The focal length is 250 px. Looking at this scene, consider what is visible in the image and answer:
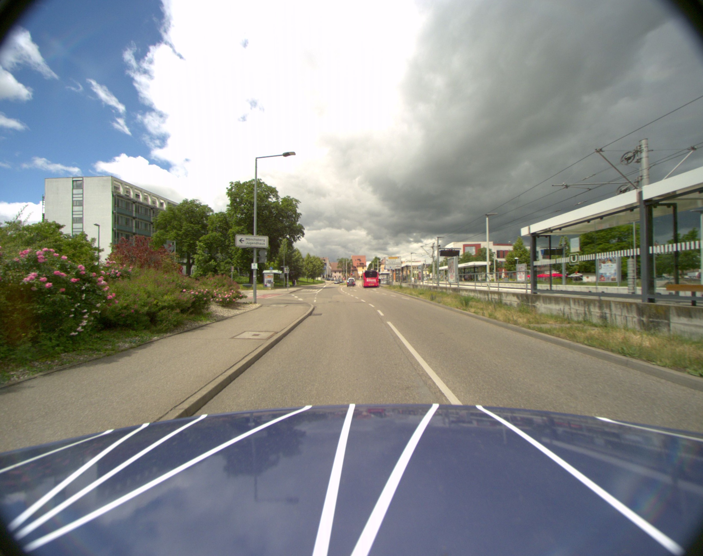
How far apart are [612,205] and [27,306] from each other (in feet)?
40.2

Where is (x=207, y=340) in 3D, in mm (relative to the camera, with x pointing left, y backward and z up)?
(3778, -6418, -1554)

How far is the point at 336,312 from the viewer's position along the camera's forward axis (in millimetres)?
12217

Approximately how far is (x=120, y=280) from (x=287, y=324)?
18.6 ft

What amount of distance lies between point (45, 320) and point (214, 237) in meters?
40.2

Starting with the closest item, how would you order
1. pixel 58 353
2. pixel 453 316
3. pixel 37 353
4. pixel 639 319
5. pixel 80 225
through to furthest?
pixel 37 353
pixel 58 353
pixel 639 319
pixel 453 316
pixel 80 225

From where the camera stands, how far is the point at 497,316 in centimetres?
898

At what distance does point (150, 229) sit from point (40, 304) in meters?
59.7

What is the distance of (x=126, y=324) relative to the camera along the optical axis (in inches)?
226

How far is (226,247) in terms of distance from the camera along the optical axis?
4382 cm

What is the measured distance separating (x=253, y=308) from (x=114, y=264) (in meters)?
5.40

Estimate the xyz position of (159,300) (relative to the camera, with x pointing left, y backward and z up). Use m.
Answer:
(5.26, -6.71, -0.55)

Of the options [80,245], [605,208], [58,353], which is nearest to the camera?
[58,353]

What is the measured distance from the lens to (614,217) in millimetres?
6462

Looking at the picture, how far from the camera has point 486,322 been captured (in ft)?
27.0

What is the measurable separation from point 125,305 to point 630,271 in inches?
719

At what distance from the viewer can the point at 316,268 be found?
73.4 metres

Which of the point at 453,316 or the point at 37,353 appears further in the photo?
the point at 453,316

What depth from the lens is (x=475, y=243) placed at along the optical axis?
7903 cm

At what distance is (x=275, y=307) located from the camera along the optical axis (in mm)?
13161

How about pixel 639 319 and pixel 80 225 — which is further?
pixel 80 225

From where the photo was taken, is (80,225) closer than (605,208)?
No

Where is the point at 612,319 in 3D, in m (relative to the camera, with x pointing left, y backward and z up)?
(-6.50, -6.17, -0.97)
